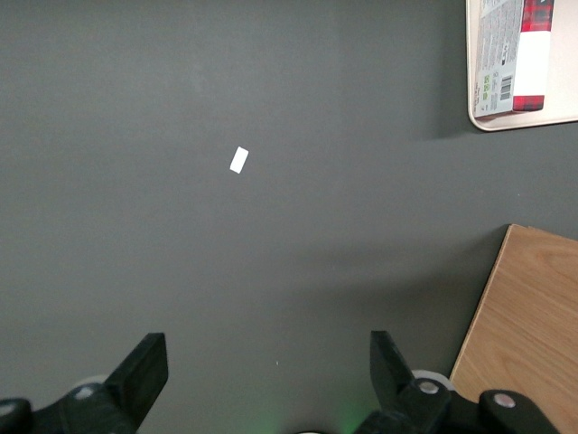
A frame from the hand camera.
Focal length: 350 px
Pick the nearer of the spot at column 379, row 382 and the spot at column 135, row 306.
the spot at column 379, row 382
